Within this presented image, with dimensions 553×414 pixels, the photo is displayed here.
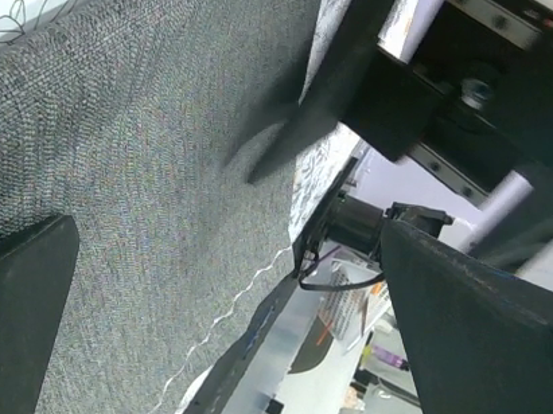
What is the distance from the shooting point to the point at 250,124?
9.63 inches

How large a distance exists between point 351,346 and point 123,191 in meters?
1.11

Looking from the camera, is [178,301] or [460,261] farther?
[178,301]

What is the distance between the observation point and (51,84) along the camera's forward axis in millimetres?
112

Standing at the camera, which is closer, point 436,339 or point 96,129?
point 436,339

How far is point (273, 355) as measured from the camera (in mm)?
756

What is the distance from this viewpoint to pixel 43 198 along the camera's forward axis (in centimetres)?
13.1

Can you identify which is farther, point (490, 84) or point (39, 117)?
point (490, 84)

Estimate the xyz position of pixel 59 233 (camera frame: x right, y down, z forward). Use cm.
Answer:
(-5.8, 0.7, 13.7)

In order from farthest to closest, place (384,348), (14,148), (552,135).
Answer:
(384,348)
(552,135)
(14,148)

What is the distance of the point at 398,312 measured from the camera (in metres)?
0.14

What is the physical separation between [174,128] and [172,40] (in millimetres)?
37

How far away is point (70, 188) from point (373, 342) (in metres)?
3.32

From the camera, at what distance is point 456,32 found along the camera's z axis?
242mm

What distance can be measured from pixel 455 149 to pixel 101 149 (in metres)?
0.19

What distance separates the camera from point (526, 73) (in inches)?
8.58

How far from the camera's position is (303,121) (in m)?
0.24

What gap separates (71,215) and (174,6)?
67mm

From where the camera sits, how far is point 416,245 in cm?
12.7

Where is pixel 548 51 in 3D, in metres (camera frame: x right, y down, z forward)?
(0.105, -0.061, 0.209)

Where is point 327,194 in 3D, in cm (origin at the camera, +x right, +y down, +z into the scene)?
(6.2, -1.7, 66.3)

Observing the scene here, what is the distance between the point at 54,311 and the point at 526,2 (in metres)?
0.21

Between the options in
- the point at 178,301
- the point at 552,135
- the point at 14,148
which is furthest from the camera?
the point at 178,301
